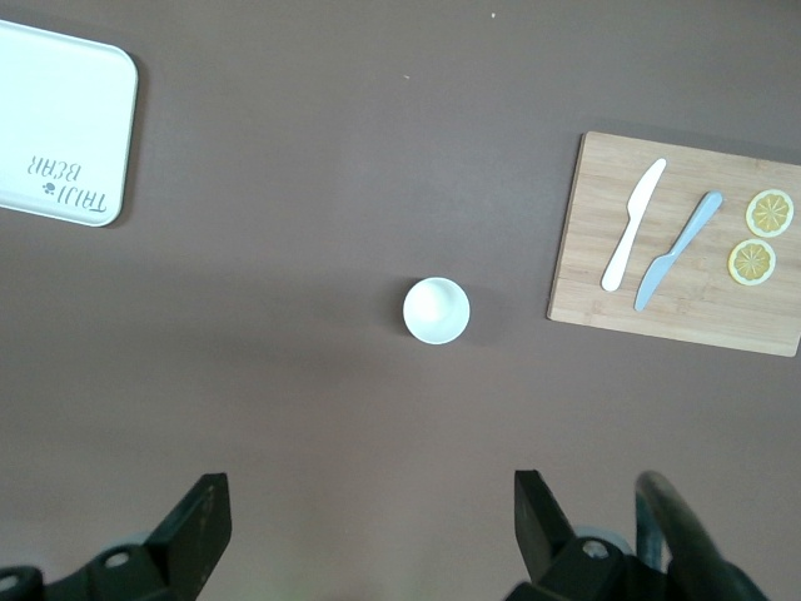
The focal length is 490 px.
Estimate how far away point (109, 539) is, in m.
0.680
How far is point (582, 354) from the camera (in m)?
0.641
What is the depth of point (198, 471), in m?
0.665
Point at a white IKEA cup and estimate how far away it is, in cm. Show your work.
Location: (434, 306)
Opposite edges: (403, 310), (468, 310)
Span in the image = 468 - 403 = 65 px
Real span: about 8.2 cm
Depth = focal length * real span / span in the image = 490 * 8.2 / 65 = 61.8 cm
